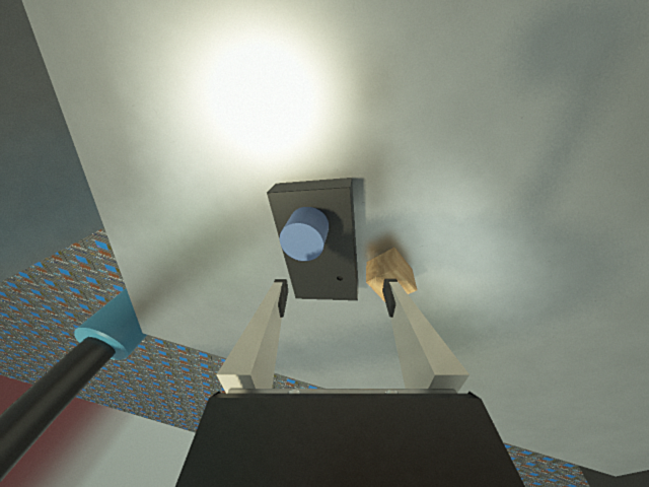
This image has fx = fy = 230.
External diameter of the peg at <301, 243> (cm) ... 3
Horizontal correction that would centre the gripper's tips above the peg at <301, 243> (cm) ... 3
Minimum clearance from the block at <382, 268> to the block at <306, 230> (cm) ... 1
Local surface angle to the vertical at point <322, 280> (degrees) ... 90
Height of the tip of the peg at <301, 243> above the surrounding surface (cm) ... 3
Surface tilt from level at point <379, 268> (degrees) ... 90
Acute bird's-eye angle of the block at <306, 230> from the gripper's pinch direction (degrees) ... 83
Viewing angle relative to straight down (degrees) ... 35
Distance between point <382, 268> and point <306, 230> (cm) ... 8
